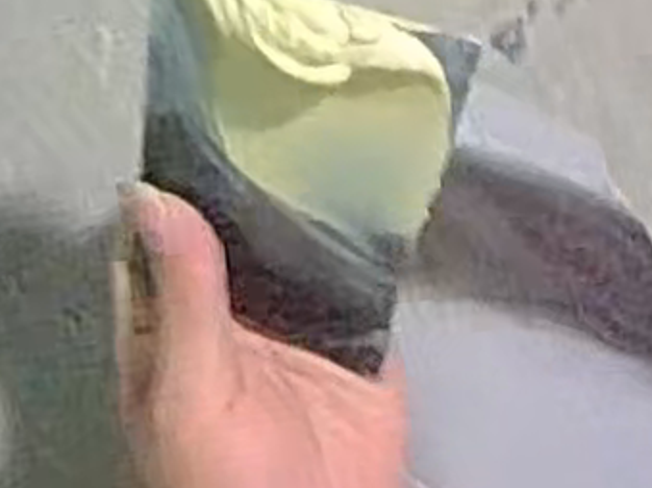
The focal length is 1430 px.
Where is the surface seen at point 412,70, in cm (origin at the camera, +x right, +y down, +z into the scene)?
(2.0, -3.9, 32.5)

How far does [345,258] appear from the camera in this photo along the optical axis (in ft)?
1.236

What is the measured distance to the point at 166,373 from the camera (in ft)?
1.250

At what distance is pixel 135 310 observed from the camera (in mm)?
400

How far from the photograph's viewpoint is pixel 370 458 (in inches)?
15.93

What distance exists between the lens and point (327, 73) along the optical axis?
32.6 cm

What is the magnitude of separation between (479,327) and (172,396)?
5.71 inches

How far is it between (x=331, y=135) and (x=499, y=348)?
164 mm

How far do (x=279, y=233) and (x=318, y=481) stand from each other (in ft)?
0.240

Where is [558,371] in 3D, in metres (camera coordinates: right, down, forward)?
(0.081, 0.045, 0.494)

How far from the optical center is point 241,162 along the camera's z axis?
363 millimetres

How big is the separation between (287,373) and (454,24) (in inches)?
16.02

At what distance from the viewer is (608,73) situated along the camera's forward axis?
2.514ft

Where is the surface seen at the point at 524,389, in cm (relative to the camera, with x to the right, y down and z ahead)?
(6.8, 5.0, 48.8)

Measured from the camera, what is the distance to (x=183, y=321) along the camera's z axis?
0.379 meters

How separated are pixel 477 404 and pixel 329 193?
14.4 cm

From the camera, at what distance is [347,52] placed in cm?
32.1
